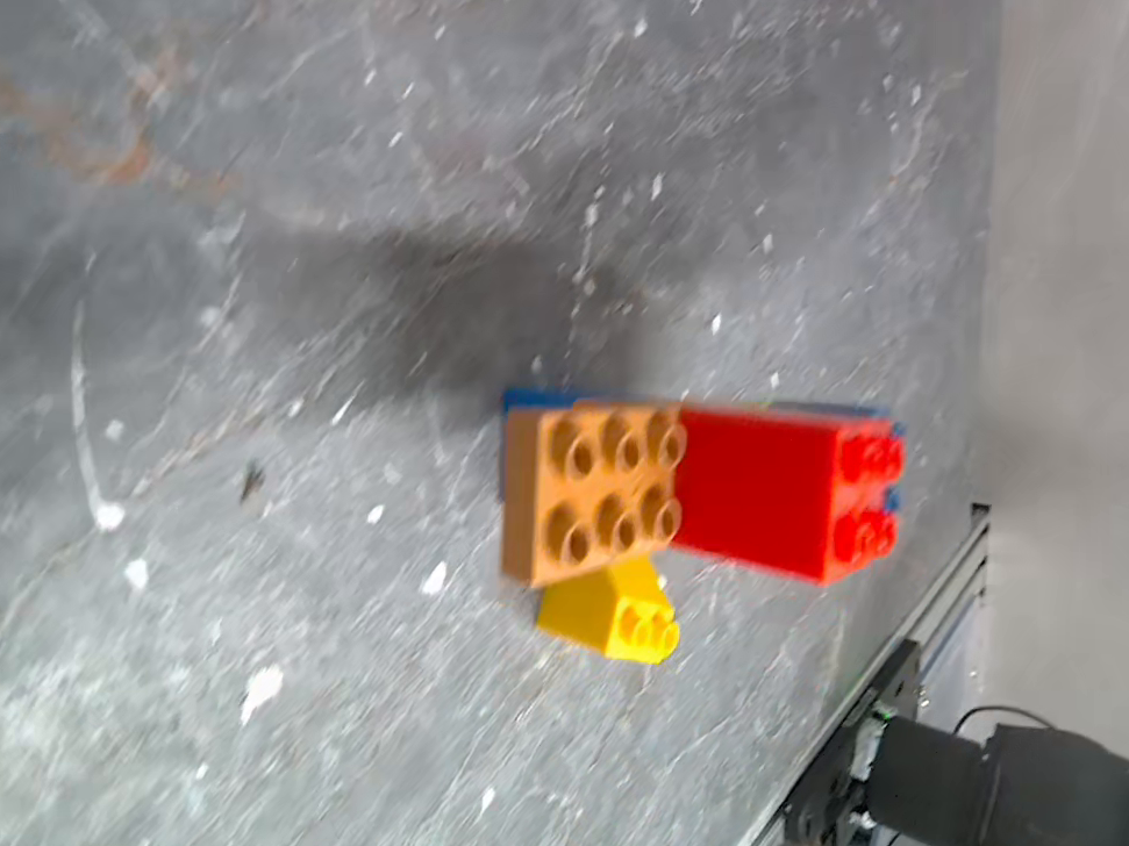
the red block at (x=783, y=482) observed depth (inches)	6.4
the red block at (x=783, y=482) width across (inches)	1.3
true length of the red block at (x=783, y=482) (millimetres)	47
